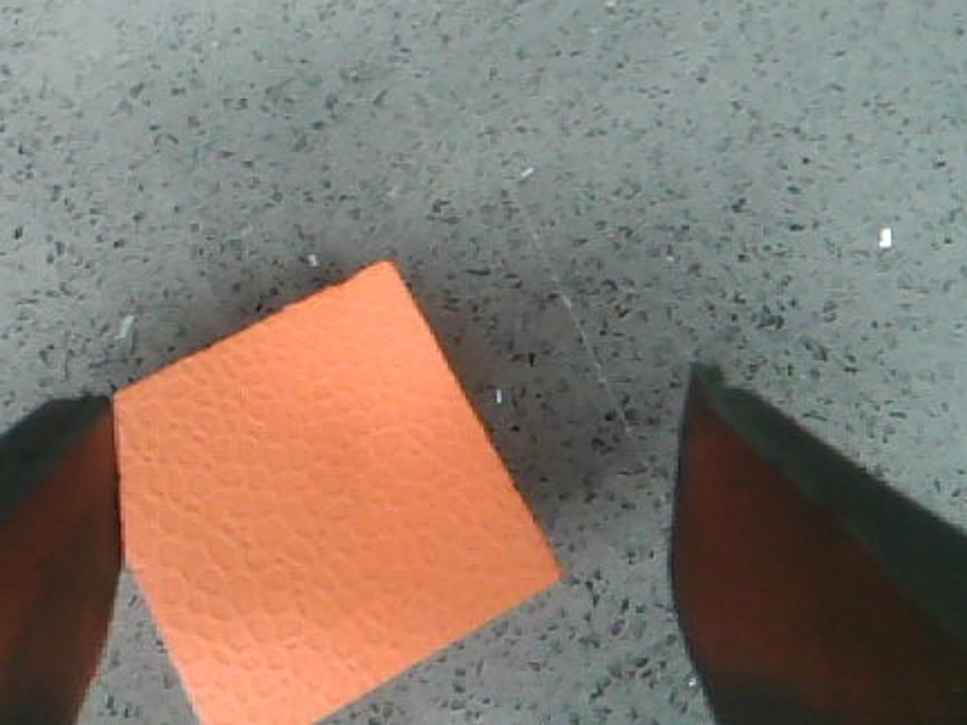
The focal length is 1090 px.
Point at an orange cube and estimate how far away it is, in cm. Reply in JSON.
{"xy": [327, 515], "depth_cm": 17.4}
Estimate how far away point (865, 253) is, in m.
0.26
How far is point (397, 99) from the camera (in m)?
0.26
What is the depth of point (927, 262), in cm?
26.1
